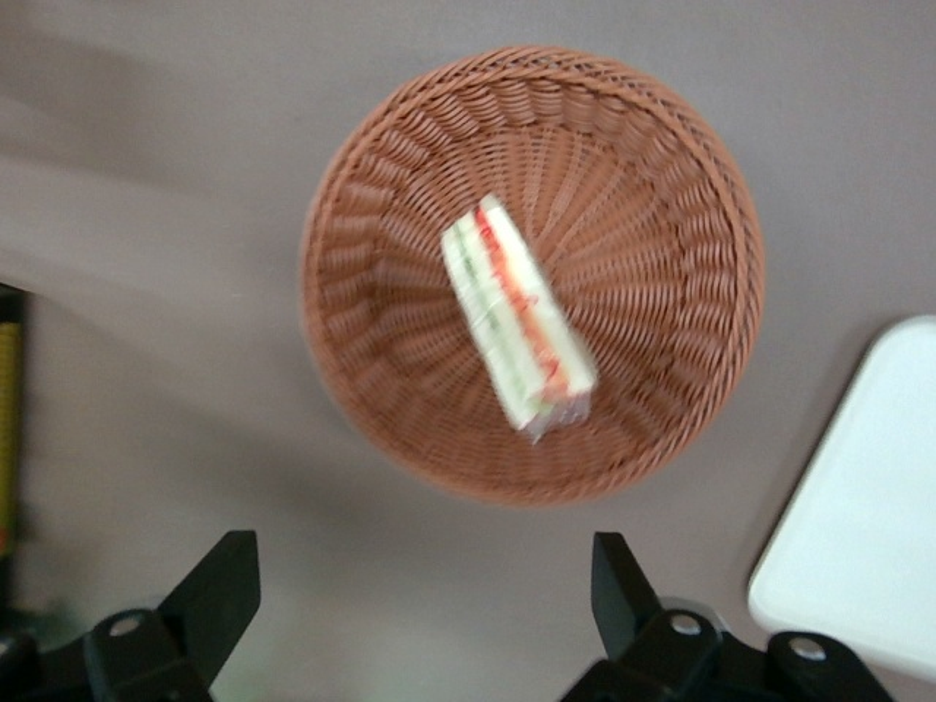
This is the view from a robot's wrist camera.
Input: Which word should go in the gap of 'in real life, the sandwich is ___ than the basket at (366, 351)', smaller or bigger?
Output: Smaller.
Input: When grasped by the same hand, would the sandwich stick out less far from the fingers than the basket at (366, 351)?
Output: Yes.
